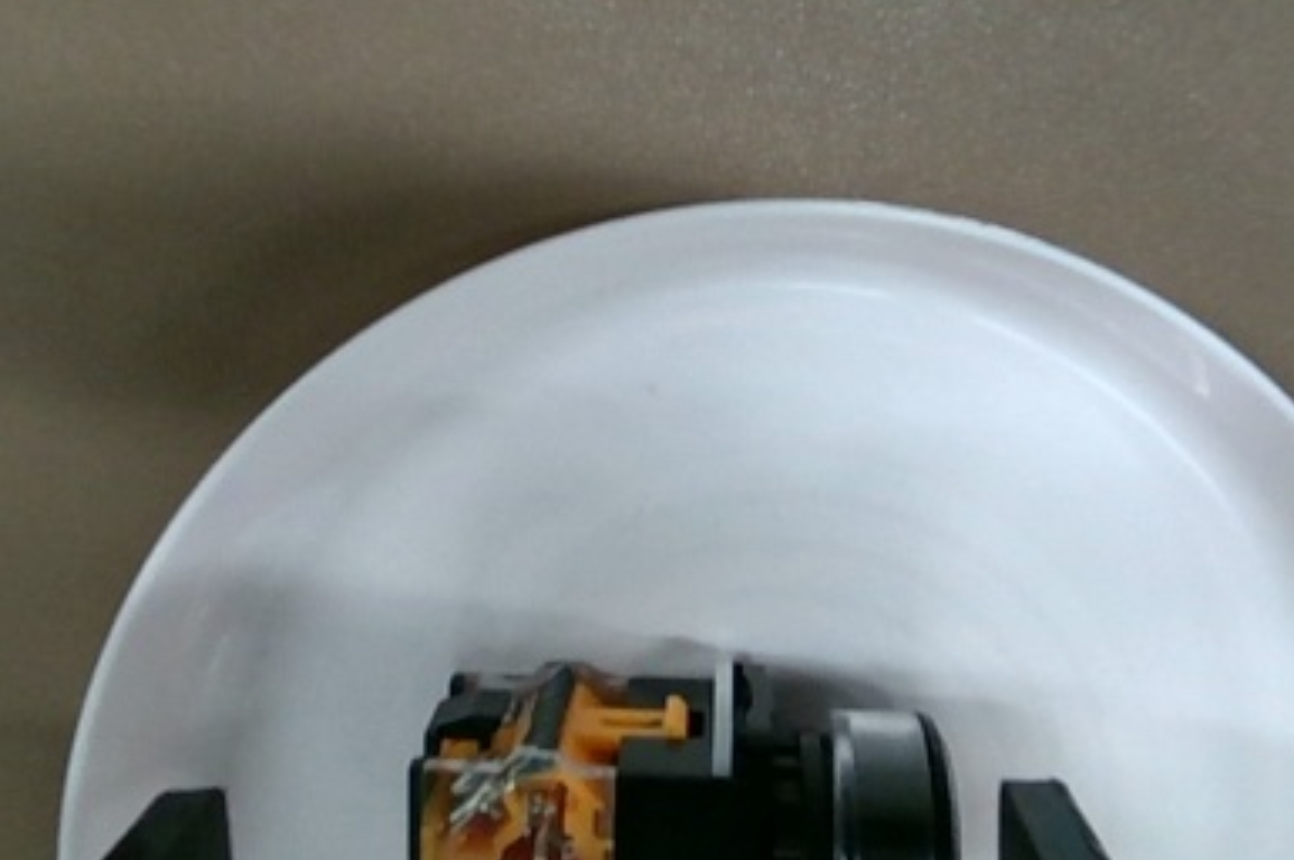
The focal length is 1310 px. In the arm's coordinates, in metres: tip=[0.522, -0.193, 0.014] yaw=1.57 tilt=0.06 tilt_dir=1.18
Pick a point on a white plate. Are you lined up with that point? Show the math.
White plate: at (1030, 465)
Spot straight below the gripper: (614, 807)
Error right in the picture ≈ 0.058 m
Error up in the picture ≈ 0.038 m
Picture right, in the arm's axes = (cos(yaw), sin(yaw)) = (cos(1.57), sin(1.57)) = (0.001, 1.000)
Picture up, in the arm's axes = (-sin(yaw), cos(yaw)) = (-1.000, 0.001)
Move = error right × picture right + error up × picture up = 0.058 × (0.001, 1.000) + 0.038 × (-1.000, 0.001) = (-0.038, 0.058) m
New position = tip + move = (0.522, -0.193) + (-0.038, 0.058) = (0.484, -0.135) m
Distance to move = √((-0.038)² + 0.058²) = 0.069 m
Lined up (within 0.02 m)? 0.069 ≥ 0.02, so no
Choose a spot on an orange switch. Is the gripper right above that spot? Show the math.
Orange switch: at (677, 844)
Spot straight below the gripper: (614, 807)
Error right in the picture ≈ 0.008 m
Error up in the picture ≈ -0.003 m
Picture right, in the arm's axes = (cos(yaw), sin(yaw)) = (cos(1.57), sin(1.57)) = (0.001, 1.000)
Picture up, in the arm's axes = (-sin(yaw), cos(yaw)) = (-1.000, 0.001)
Move = error right × picture right + error up × picture up = 0.008 × (0.001, 1.000) + (-0.003) × (-1.000, 0.001) = (0.003, 0.008) m
New position = tip + move = (0.522, -0.193) + (0.003, 0.008) = (0.525, -0.185) m
Distance to move = √(0.003² + 0.008²) = 0.009 m
Lined up (within 0.02 m)? 0.009 < 0.02, so yes
